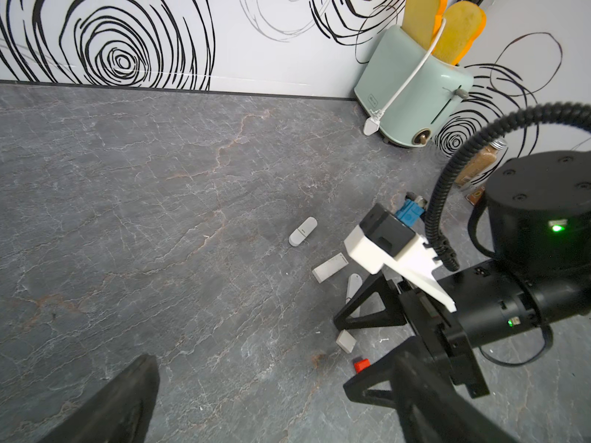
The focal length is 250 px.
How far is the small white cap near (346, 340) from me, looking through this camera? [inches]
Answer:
11.5 in
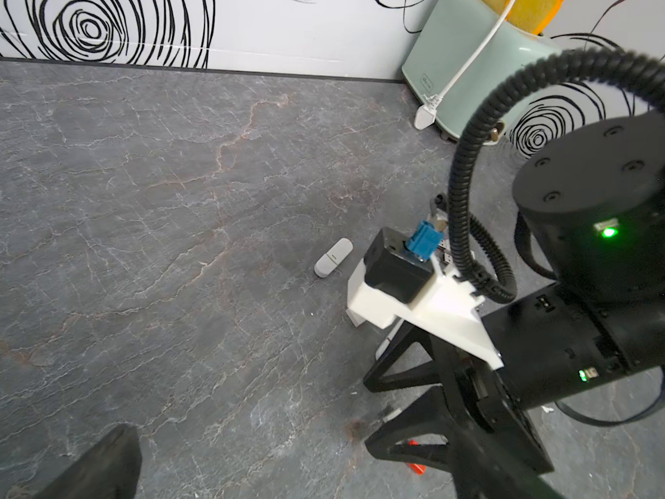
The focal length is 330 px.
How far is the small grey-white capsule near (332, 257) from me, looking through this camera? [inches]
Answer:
13.5 in
